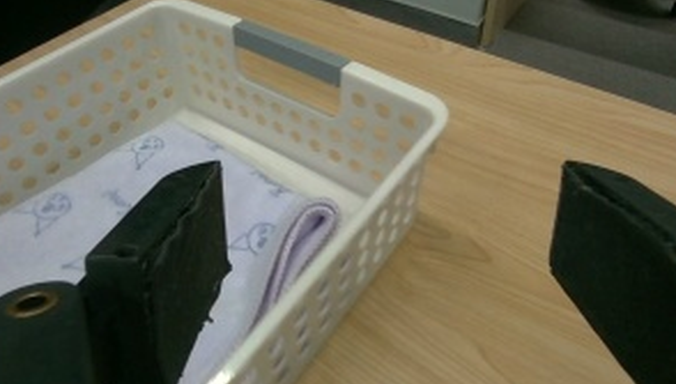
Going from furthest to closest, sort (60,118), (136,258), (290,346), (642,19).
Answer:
(642,19) > (60,118) > (290,346) > (136,258)

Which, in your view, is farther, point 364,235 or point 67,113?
point 67,113

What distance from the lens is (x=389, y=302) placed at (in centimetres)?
25.9

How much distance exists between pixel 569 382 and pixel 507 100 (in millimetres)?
206

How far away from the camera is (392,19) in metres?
1.515

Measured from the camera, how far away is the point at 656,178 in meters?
0.308

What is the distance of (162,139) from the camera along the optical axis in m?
0.341

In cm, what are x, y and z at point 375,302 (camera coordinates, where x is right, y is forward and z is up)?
(1.9, 25.9, -5.6)

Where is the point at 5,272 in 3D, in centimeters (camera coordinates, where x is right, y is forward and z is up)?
(-17.6, 26.9, -4.2)

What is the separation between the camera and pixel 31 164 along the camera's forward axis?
0.950 ft

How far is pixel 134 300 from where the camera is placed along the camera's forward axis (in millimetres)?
67

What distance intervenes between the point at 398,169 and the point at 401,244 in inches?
3.35

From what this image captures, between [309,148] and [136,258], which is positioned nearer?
[136,258]

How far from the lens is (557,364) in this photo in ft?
0.769

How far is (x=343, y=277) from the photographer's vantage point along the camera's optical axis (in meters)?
0.213

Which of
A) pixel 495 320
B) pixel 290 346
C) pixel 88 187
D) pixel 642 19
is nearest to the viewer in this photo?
pixel 290 346

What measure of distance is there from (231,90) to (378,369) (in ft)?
0.631

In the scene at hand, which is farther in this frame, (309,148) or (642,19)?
(642,19)

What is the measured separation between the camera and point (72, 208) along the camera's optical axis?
0.304 m

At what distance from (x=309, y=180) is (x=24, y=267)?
0.535ft

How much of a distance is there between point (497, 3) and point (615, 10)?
1.635 ft

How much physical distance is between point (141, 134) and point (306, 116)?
129 millimetres

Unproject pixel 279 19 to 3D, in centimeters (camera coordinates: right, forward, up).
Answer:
(-5.4, 45.1, 15.9)
